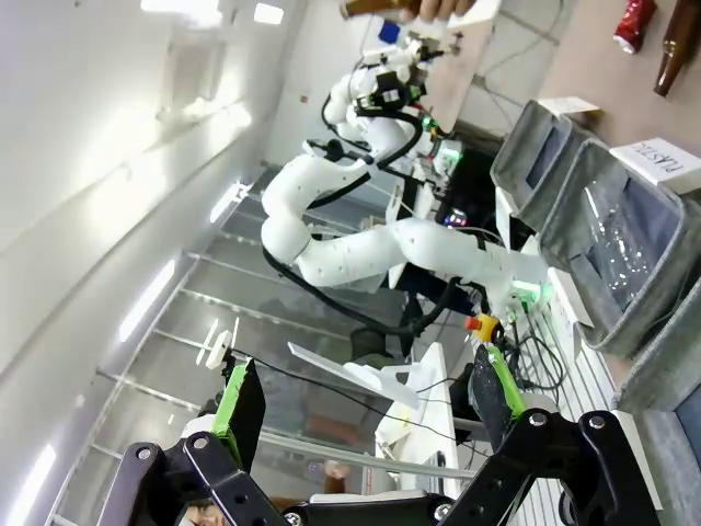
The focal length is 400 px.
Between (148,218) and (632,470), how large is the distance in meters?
3.314

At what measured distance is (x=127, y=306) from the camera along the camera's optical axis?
2.868 metres

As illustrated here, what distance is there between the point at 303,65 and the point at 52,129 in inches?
178.04

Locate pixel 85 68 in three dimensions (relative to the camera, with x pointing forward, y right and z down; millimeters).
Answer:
(1526, -1348, -1029)

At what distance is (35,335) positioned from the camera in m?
1.727

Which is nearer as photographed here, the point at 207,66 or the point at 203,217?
the point at 207,66

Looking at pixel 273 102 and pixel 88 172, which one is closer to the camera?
pixel 88 172

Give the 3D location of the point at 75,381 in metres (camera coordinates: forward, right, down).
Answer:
(2.214, -1.896, 0.764)

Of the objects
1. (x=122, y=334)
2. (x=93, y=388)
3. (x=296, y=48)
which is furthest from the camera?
(x=296, y=48)

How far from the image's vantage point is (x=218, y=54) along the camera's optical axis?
305.3cm

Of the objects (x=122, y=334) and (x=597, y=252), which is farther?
(x=122, y=334)

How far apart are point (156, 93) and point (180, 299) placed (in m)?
1.965

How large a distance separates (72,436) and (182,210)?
7.429ft

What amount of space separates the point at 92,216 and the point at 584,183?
2478 millimetres

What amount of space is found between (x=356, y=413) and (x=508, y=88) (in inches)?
113.93

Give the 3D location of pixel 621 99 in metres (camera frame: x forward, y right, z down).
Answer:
(0.580, 0.510, -0.323)

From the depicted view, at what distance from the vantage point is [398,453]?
4.074ft

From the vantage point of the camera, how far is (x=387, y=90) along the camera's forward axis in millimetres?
836

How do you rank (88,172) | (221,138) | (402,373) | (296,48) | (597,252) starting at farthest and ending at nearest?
(296,48) > (221,138) > (88,172) > (402,373) > (597,252)

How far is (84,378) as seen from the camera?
7.726 feet

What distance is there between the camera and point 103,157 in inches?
78.64

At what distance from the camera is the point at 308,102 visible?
218.91 inches

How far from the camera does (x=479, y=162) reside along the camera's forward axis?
6.048ft
